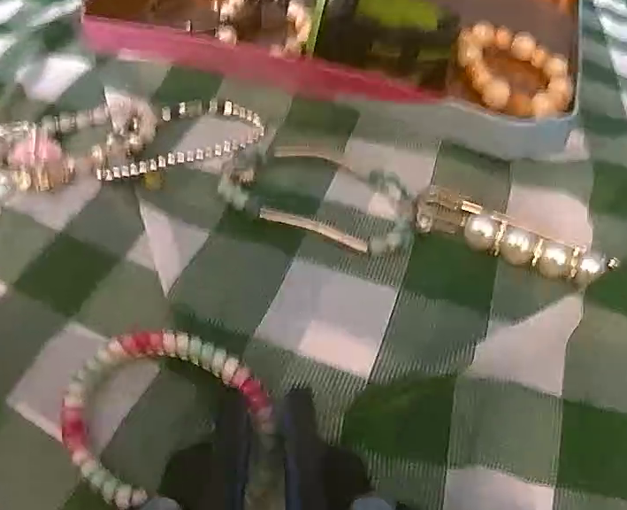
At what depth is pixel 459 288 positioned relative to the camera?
6.20 inches

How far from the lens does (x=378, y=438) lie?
0.13m

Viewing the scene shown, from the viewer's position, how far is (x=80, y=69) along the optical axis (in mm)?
229

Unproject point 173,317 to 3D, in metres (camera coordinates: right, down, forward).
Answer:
(-0.039, 0.017, 0.146)

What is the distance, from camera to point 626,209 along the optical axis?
0.18 meters

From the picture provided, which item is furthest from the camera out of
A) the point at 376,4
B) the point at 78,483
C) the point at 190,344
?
the point at 376,4

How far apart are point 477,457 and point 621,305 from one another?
72mm

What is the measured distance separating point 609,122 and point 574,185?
6.9 centimetres

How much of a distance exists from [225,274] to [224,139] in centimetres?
6.4

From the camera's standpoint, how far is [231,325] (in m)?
0.15

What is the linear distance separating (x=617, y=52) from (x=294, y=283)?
10.40 inches

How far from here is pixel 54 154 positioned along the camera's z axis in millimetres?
187

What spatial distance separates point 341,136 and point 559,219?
8.4cm

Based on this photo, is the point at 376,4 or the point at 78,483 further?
the point at 376,4

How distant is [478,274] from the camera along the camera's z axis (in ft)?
0.53

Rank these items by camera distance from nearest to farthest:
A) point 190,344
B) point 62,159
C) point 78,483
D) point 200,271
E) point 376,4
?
point 78,483 < point 190,344 < point 200,271 < point 62,159 < point 376,4

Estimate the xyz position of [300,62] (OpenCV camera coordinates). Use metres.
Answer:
(-0.004, -0.076, 0.207)

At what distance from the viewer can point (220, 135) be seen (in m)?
0.20

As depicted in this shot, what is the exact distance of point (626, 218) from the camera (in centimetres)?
17.6

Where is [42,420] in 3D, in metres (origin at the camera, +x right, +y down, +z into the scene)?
(-0.069, 0.043, 0.123)

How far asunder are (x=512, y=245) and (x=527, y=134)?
5.2 cm

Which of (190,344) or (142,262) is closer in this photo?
(190,344)

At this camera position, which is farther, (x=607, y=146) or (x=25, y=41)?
(x=25, y=41)
